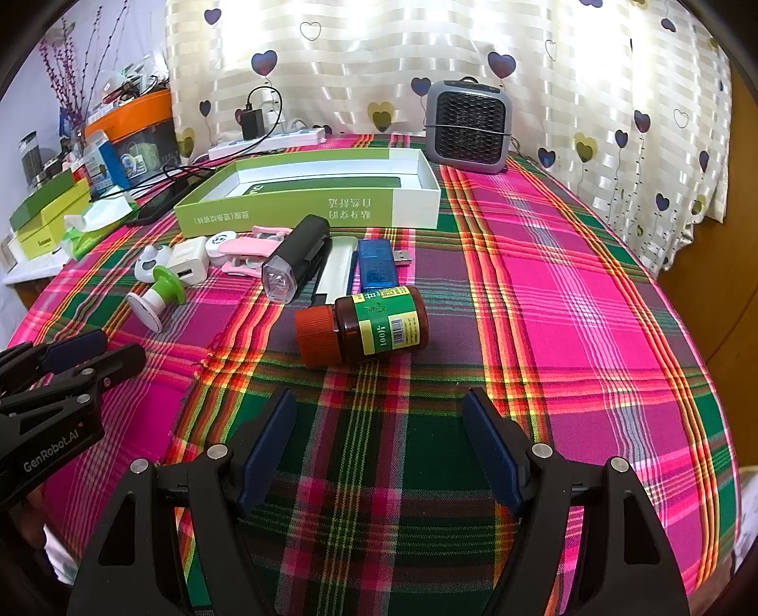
Operator: Considering only the image's vertical axis, to reach the grey heater, which way does the brown bottle need to move?
Robot: Up.
Operator: In this photo, which way must the pink-and-green plaid cloth at column 377, row 516 travel vertically to reach the brown bottle: up or down?
Robot: Up.
Operator: So the gripper opens to 6 cm. Is the brown bottle too wide for it? Answer yes or no.
Robot: No.
Operator: Look at the grey heater. Is the pink-and-green plaid cloth at column 377, row 516 closer to the camera than that, or farther?
Robot: Closer.
Operator: Imagine the robot picked up the grey heater and placed it at the brown bottle. Would it have moved the object closer to the camera or farther from the camera?
Robot: Closer.
